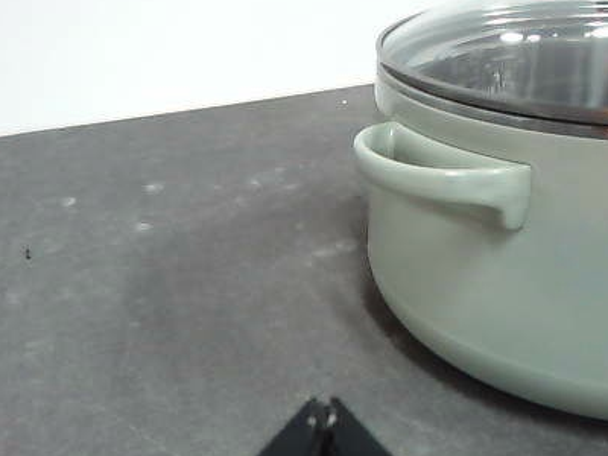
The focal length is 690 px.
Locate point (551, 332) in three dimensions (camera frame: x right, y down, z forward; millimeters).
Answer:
(94, 40, 258)

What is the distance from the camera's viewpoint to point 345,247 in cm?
45.2

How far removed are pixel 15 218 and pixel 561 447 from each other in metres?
0.416

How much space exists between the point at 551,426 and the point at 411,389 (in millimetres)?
64

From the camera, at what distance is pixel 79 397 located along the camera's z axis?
330 millimetres

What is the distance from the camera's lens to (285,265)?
0.434 meters

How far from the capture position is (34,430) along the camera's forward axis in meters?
0.311

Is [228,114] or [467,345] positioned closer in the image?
[467,345]

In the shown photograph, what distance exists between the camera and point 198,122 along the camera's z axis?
70.4 centimetres

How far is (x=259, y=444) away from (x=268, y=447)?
198mm

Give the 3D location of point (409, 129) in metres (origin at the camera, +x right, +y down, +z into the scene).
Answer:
(0.043, -0.039, 0.281)

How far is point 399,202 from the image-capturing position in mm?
293

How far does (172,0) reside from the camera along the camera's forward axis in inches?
28.19

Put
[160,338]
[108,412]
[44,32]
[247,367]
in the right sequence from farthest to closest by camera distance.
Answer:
[44,32] → [160,338] → [247,367] → [108,412]

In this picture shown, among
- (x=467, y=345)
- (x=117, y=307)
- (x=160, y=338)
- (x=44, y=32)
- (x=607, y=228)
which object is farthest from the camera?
(x=44, y=32)

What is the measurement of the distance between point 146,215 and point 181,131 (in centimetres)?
18.6

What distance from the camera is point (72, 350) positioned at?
0.366m

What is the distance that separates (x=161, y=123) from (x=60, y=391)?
41.4cm

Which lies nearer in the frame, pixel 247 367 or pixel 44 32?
pixel 247 367

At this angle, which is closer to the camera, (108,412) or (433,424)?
(433,424)

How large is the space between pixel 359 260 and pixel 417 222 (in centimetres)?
15.1

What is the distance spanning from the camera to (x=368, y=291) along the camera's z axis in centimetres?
40.1

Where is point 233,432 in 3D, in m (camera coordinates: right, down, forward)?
(-0.032, 0.091, 0.302)
